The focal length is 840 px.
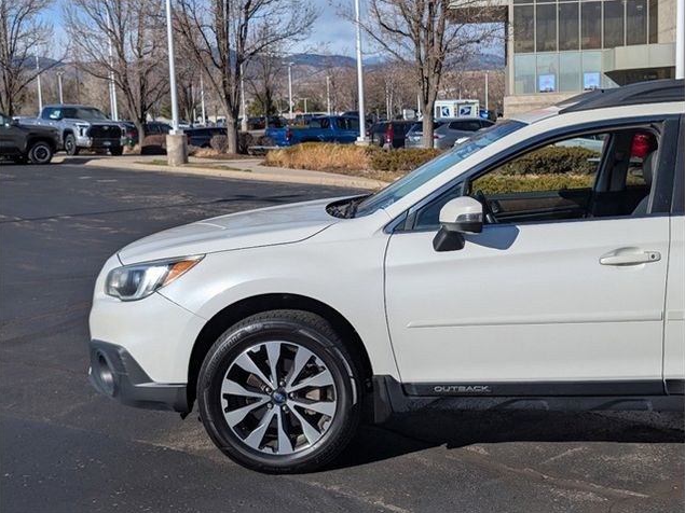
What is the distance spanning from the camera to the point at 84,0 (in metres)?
33.2

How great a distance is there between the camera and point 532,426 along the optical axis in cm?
491

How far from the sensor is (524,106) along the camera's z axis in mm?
46538

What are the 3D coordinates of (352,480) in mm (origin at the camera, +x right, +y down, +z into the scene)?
(48, 1102, 4141)

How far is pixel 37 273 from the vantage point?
8.42 meters

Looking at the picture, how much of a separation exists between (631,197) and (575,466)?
1507 millimetres

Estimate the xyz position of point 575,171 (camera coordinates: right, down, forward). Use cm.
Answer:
(211, -77, 763)

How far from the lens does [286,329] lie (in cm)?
407

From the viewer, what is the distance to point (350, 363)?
409cm

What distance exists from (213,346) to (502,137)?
1.79m

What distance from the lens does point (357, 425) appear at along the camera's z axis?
418 centimetres

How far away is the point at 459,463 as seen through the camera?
434 centimetres

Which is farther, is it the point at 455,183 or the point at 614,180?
the point at 614,180

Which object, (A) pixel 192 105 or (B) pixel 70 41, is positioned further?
(A) pixel 192 105

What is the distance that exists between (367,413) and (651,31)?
46110 millimetres

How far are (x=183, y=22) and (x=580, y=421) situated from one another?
80.6 feet

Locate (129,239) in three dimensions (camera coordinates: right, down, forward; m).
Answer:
(-2.91, -0.23, 11.52)

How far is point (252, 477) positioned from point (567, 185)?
3.15 metres

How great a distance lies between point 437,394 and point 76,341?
11.5 ft

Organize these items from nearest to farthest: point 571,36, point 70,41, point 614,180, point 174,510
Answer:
1. point 174,510
2. point 614,180
3. point 70,41
4. point 571,36

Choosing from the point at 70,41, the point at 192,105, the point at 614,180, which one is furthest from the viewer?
the point at 192,105

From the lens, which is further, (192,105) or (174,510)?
(192,105)

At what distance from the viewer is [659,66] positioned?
41.4 m
